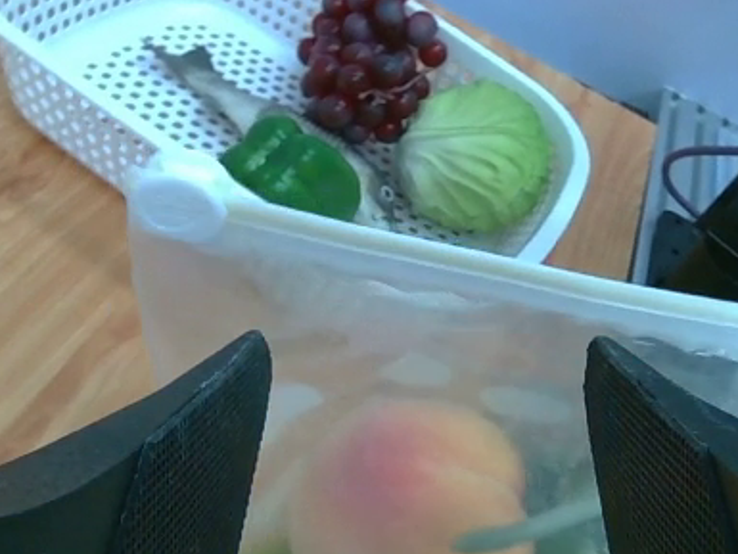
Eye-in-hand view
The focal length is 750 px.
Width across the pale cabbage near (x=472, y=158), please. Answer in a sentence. In reality, the pale cabbage near (x=472, y=158) is 3.6 inches wide.
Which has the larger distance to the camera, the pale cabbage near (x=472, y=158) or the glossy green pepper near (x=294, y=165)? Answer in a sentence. Between the pale cabbage near (x=472, y=158) and the glossy green pepper near (x=294, y=165), the one lying at greater depth is the pale cabbage.
